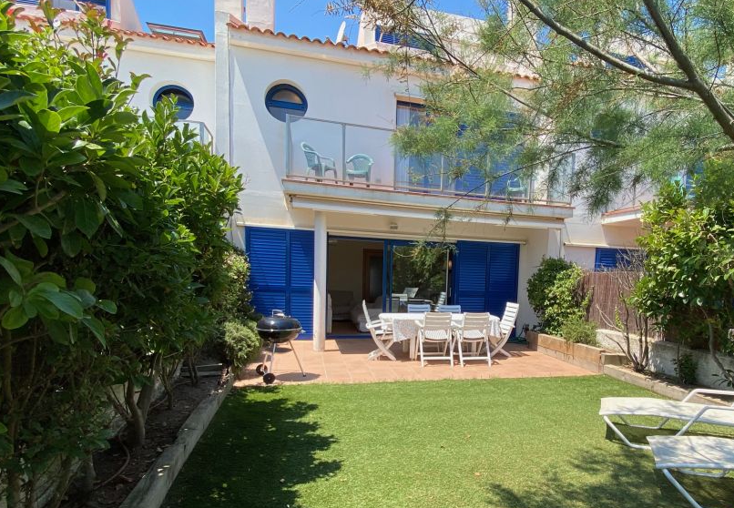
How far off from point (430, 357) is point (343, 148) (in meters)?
4.72

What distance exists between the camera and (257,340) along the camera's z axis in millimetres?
8107

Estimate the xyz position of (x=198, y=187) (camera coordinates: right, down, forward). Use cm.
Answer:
(-151, -58, 508)

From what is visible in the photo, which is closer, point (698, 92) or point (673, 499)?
point (698, 92)

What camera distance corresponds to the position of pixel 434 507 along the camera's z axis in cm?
353

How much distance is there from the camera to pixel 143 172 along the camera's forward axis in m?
3.11

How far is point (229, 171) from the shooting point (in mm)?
5823

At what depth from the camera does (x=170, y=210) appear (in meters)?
3.74

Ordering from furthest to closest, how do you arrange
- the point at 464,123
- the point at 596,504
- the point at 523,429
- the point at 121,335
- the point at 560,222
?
the point at 560,222 > the point at 523,429 > the point at 464,123 > the point at 596,504 > the point at 121,335

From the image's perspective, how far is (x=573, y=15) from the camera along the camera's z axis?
8.66ft

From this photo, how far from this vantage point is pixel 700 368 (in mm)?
6836

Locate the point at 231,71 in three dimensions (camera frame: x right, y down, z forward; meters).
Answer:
(-2.68, -3.72, 11.57)

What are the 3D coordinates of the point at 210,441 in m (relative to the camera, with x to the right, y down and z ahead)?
(-1.52, 1.90, 5.09)

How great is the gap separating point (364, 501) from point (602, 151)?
3.19m

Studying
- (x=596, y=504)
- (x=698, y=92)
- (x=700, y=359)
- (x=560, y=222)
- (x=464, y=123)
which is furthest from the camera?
(x=560, y=222)

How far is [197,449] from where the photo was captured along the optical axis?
4.85 m

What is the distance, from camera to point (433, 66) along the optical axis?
3833mm

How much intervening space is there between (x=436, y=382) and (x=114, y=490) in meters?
4.95

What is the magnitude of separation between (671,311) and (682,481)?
12.5 feet

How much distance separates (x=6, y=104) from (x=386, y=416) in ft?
17.3

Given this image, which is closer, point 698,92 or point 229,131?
point 698,92

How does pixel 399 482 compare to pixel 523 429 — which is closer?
pixel 399 482

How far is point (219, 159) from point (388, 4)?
3.29 metres
